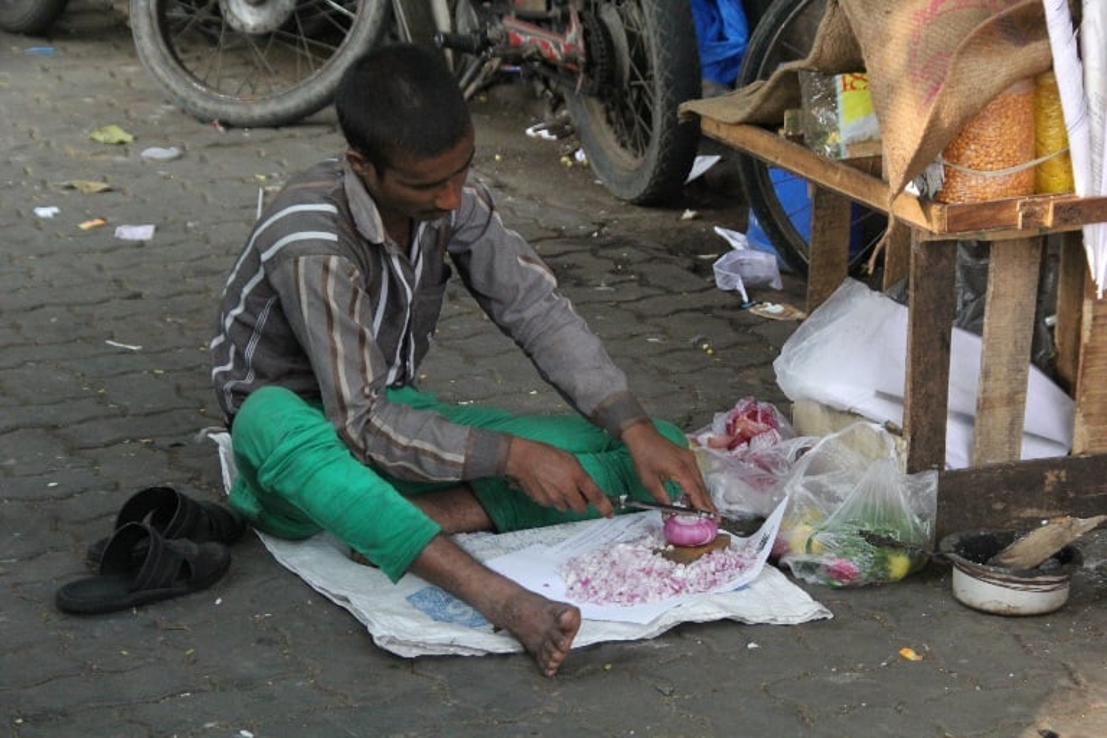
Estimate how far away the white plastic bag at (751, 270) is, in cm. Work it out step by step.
Endpoints: (713, 230), (781, 273)
Physical size ≈ 23.5 cm
Apparent size = √((781 - 713)² + (273 - 230)²) = 80 px
Focal length ≈ 3300 px
Depth = focal length × physical size / apparent size = 3300 × 23.5 / 80 = 969.4 cm
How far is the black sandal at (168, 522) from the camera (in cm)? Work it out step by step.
Endpoints: (86, 553), (245, 524)
Physical size ≈ 30.7 cm
Apparent size = √((245 - 86)² + (553 - 524)²) = 162 px
Depth = focal length × physical size / apparent size = 3300 × 30.7 / 162 = 625.4 cm
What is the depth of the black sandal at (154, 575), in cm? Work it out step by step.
Endpoints: (55, 596), (231, 554)
Physical size ≈ 32.9 cm
Apparent size = √((231 - 55)² + (596 - 554)²) = 181 px
Depth = focal length × physical size / apparent size = 3300 × 32.9 / 181 = 599.8 cm
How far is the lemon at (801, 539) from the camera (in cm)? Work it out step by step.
Endpoints: (787, 543), (819, 543)
Physical size ≈ 6.0 cm
Apparent size = 819 - 787 = 32 px
Depth = focal length × physical size / apparent size = 3300 × 6.0 / 32 = 618.8 cm
